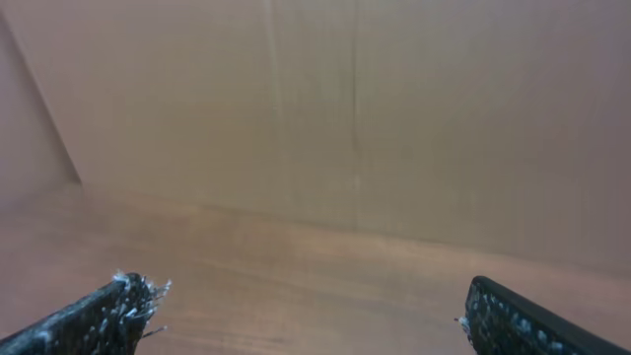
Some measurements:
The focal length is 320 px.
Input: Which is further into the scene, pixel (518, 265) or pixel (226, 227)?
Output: Pixel (226, 227) is the more distant one.
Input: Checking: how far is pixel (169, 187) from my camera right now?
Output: That's 0.780m.
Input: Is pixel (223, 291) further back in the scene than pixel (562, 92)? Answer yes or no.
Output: Yes.
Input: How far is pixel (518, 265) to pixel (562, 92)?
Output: I get 0.287m.
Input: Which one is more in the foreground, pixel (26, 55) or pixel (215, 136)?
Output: The closer one is pixel (215, 136).
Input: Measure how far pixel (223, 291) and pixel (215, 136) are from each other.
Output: 0.300m
